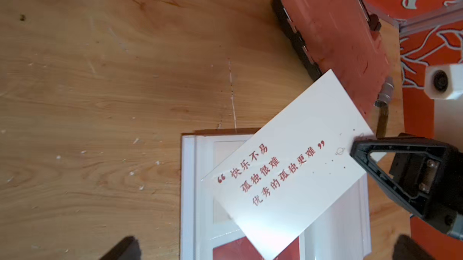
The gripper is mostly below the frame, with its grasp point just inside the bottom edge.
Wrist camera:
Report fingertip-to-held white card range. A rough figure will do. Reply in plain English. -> Roughly 13 cm.
